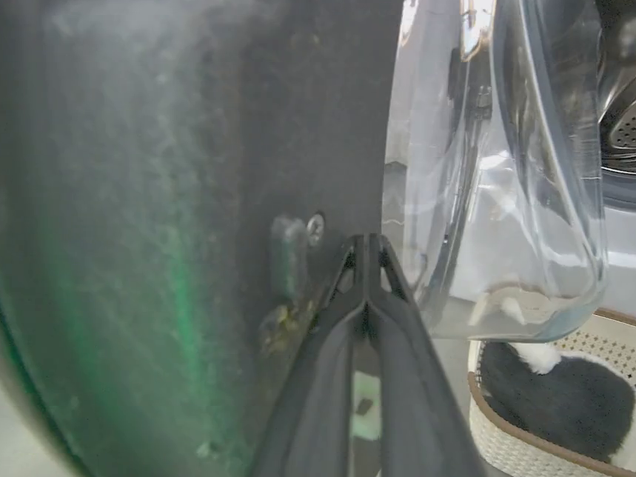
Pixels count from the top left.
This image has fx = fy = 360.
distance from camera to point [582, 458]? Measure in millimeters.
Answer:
337 mm
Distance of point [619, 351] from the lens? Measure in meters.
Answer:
0.476 m
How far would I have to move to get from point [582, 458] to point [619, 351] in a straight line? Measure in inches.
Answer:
9.1 in
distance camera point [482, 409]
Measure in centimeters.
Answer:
41.3 cm
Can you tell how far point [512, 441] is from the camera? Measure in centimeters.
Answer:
38.8 cm
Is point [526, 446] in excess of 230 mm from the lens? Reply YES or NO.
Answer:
YES
